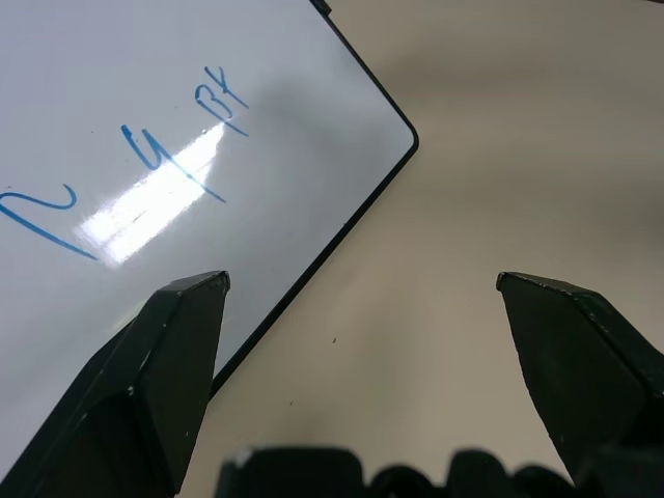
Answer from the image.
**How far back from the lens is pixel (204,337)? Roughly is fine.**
8 centimetres.

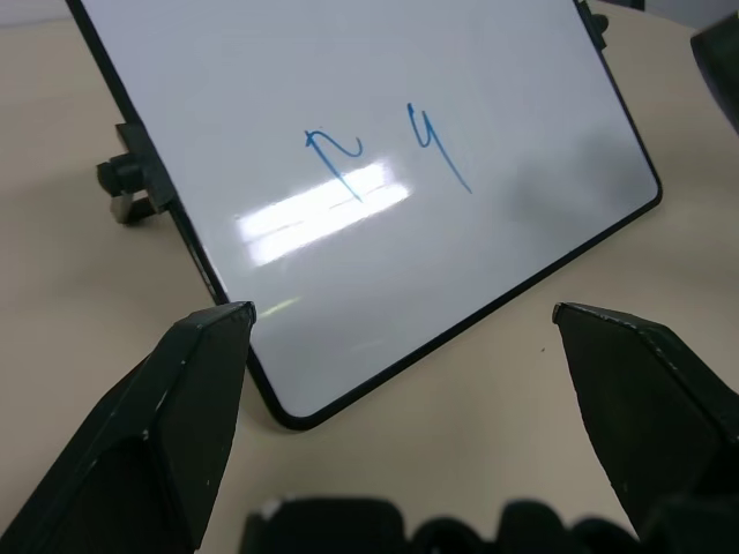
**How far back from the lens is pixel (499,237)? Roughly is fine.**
24 centimetres.

